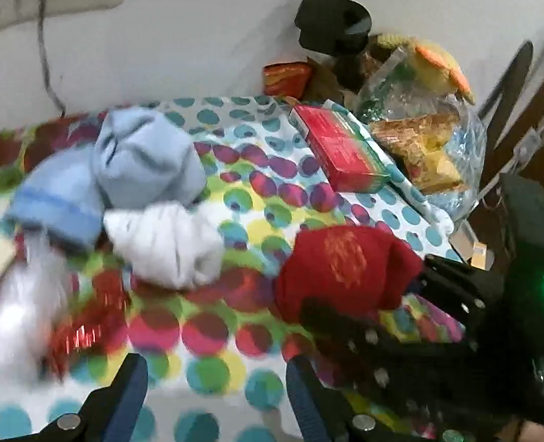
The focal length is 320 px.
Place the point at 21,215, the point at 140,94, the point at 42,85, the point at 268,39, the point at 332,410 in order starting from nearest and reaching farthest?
1. the point at 332,410
2. the point at 21,215
3. the point at 42,85
4. the point at 140,94
5. the point at 268,39

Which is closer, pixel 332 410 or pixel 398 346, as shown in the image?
pixel 332 410

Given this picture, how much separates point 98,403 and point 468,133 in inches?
21.94

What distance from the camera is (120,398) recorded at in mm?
75

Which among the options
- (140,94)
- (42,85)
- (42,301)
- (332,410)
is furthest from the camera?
(140,94)

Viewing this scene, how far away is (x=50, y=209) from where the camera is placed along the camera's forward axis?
153 mm

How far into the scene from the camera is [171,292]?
0.180m

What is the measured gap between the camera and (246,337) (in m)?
0.179

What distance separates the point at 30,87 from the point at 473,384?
366 mm

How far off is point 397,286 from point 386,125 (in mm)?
230

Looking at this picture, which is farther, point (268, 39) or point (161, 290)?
point (268, 39)

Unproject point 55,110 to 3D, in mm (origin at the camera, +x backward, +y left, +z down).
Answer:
(-228, 189, -111)

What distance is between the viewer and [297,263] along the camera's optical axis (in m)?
0.181

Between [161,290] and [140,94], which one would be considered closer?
[161,290]

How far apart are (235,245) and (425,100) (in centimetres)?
38.5

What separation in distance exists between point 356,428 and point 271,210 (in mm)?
200

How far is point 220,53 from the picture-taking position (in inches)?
12.22

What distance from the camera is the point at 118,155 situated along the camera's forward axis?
0.533 ft

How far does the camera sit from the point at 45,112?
0.222 metres

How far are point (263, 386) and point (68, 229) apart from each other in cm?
14.6

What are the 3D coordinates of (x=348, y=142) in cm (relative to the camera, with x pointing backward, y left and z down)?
(-31.9, -8.1, -8.4)

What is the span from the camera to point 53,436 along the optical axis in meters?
0.051

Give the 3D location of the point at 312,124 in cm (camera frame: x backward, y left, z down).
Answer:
(-32.0, -4.5, -10.2)
